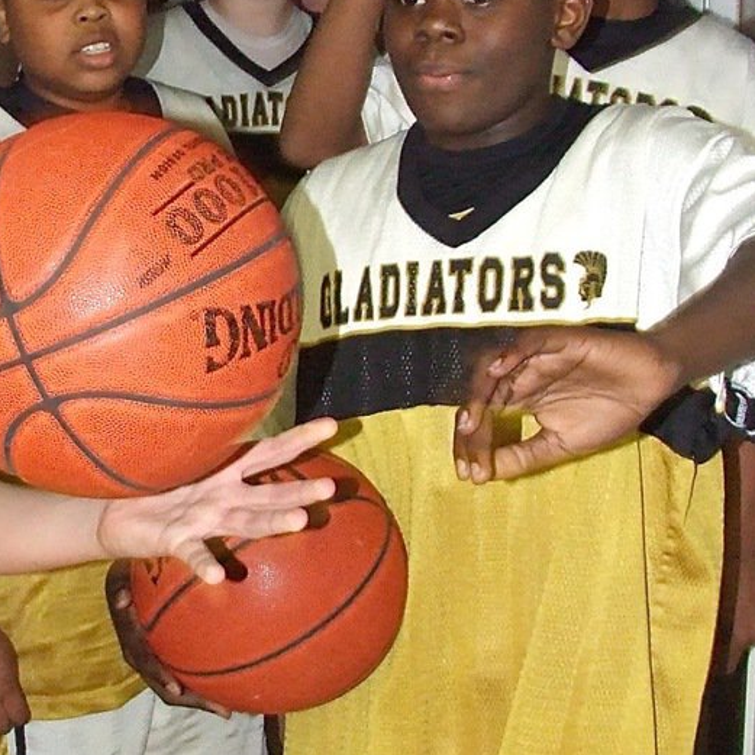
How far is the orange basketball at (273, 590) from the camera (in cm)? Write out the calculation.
Opposite edges: (171, 676), (396, 520)
True span ≈ 27.9 cm
Span in the image = √((396 - 171)² + (676 - 520)²) = 274 px
Focal length ≈ 1670 px
Depth = focal length · true span / span in the image = 1670 · 27.9 / 274 = 170.0 cm
